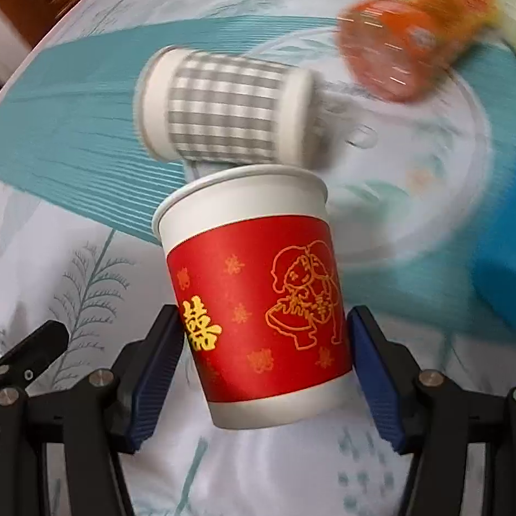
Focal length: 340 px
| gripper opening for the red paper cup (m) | 0.050 |
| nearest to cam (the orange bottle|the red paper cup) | red paper cup |
